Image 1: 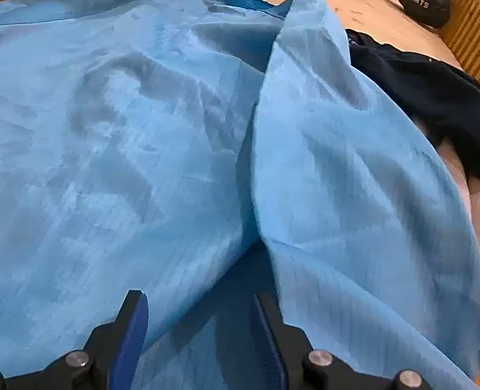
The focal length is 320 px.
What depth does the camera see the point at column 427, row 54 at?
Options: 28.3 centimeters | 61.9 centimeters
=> 61.9 centimeters
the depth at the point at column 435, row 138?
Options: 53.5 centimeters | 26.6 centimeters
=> 26.6 centimeters
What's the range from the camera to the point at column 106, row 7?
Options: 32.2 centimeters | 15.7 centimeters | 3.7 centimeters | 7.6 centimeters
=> 32.2 centimeters
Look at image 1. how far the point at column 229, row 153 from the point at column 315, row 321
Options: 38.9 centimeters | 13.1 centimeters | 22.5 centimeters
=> 13.1 centimeters
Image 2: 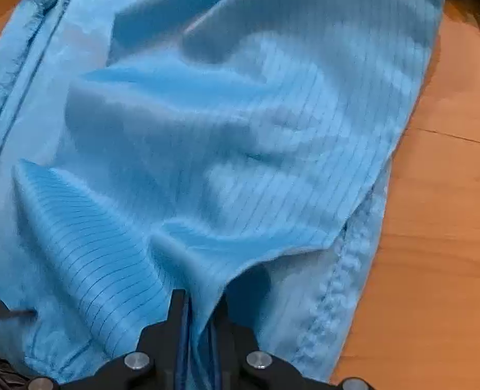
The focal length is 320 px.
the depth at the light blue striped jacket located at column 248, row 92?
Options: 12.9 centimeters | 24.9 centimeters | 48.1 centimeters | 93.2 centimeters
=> 12.9 centimeters
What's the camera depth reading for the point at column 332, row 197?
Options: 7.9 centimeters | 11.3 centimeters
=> 11.3 centimeters
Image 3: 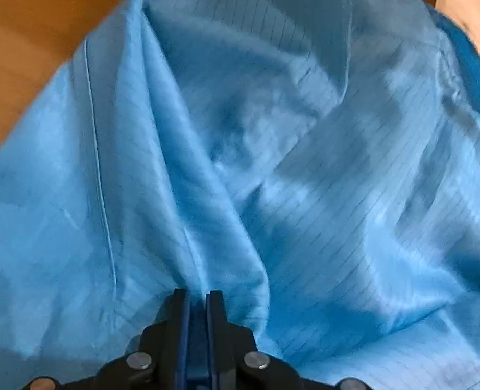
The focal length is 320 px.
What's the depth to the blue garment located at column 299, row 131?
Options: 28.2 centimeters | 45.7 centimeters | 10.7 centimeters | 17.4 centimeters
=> 17.4 centimeters
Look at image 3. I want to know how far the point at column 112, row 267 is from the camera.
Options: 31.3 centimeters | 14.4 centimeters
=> 14.4 centimeters
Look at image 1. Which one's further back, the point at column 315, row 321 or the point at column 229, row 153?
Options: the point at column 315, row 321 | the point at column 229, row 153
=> the point at column 229, row 153
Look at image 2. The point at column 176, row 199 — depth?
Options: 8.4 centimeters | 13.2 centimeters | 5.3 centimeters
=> 13.2 centimeters
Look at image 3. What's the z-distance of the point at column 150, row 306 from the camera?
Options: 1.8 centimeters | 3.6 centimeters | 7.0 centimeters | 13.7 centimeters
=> 13.7 centimeters
